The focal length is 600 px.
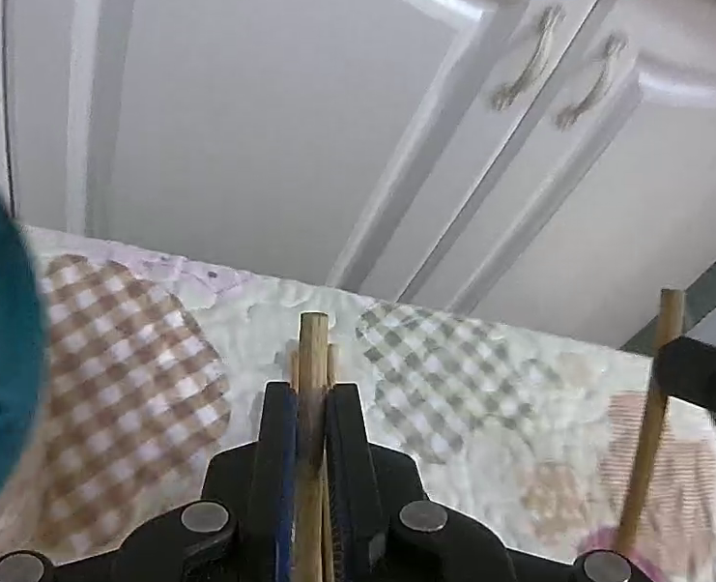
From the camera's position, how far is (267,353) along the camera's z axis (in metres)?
0.291

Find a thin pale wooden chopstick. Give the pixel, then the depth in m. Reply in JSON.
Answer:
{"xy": [311, 364], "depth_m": 0.128}

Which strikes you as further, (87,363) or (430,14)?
(430,14)

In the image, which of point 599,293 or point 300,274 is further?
point 599,293

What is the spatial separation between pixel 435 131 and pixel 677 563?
392 mm

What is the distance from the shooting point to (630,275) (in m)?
0.747

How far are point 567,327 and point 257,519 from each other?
2.707 feet

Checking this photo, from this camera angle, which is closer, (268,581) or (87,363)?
(268,581)

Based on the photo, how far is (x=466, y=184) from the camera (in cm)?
56.7

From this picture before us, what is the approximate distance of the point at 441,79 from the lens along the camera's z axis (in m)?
0.461

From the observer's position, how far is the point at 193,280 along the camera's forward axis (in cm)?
29.9

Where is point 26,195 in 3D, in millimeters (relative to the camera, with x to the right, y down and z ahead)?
(-313, -89, 498)

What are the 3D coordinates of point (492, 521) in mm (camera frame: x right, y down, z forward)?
(69, 116, 281)

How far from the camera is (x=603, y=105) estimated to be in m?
0.498

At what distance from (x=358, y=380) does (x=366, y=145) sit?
0.271m

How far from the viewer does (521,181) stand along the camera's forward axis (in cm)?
57.2

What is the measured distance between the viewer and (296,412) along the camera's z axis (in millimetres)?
113

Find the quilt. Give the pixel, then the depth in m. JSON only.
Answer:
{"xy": [468, 364], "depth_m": 0.331}

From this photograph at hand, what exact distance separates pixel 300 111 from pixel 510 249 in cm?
31.2
